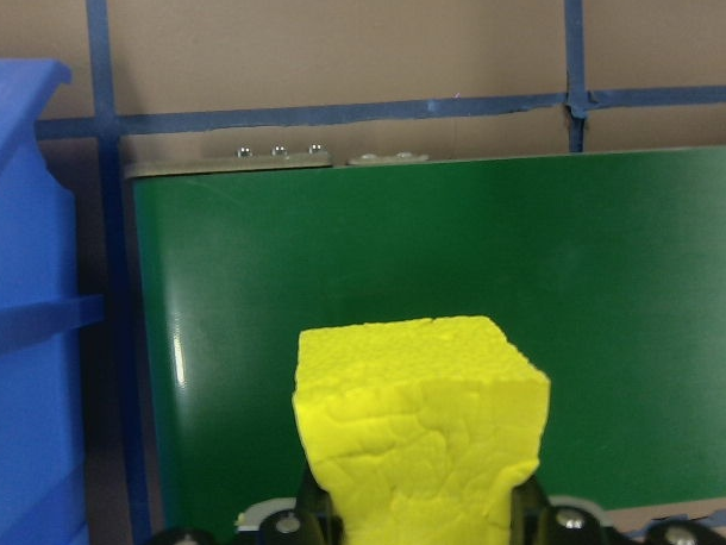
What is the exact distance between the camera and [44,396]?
0.766 feet

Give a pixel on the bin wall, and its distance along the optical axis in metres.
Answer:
(32, 345), 0.215 metres

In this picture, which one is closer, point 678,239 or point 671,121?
point 678,239

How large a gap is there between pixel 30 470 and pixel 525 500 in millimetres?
199

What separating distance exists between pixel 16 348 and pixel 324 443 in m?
0.141

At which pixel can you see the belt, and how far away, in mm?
(461,298), 220 mm

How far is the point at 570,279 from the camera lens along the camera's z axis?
8.78 inches

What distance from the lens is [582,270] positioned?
223 mm

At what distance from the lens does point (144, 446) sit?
286 mm

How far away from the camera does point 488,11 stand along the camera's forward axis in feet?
0.938

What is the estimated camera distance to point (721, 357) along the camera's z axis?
0.230 m

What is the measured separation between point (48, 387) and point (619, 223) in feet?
0.820

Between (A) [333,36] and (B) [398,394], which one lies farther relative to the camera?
(A) [333,36]

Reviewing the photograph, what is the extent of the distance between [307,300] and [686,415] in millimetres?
166

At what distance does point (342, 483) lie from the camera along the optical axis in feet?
0.426

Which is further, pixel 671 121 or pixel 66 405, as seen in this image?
pixel 671 121

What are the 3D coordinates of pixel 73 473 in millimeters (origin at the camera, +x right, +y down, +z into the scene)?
(-138, 95, 263)

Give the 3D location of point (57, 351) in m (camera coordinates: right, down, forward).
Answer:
(-0.135, 0.035, 0.246)

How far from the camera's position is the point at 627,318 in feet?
0.740

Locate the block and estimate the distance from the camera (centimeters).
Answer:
(419,434), 12.7 centimeters
